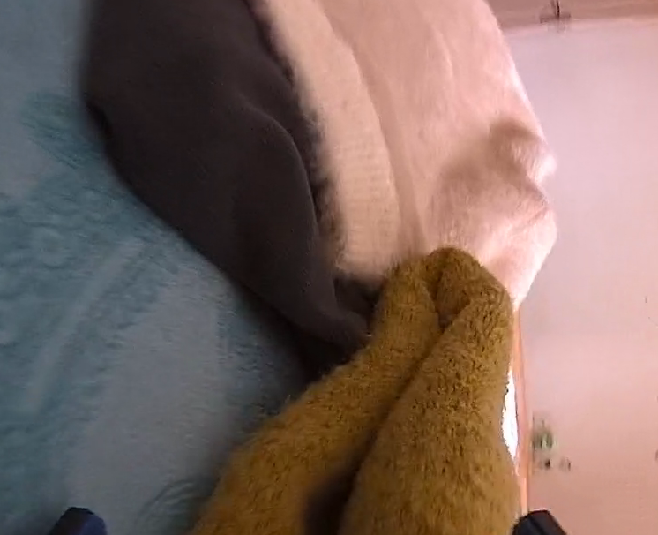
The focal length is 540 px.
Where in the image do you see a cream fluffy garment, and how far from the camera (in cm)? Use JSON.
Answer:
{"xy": [383, 29], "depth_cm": 26.4}

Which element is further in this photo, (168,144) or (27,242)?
(168,144)

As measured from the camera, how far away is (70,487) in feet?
0.350

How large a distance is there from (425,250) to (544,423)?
6.690 ft

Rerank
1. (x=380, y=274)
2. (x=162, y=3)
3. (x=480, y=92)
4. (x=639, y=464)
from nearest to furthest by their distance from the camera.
1. (x=162, y=3)
2. (x=380, y=274)
3. (x=480, y=92)
4. (x=639, y=464)

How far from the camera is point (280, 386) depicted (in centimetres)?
19.6

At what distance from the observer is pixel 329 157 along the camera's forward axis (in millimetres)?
196

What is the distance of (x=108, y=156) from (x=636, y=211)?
2.451 m

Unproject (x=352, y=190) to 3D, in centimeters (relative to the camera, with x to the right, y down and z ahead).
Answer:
(0.9, -3.0, 20.7)

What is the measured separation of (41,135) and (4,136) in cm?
1.2

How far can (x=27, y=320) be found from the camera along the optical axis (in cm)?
10.7

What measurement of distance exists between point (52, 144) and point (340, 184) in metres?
0.108

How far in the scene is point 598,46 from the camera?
8.149 ft

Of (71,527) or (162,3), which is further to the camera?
(162,3)

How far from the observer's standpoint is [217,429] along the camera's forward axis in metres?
0.160

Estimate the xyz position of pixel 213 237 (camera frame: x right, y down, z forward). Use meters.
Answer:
(-0.037, -0.010, 0.172)

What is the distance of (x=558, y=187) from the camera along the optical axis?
233.0cm

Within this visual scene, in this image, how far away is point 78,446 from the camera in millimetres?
112
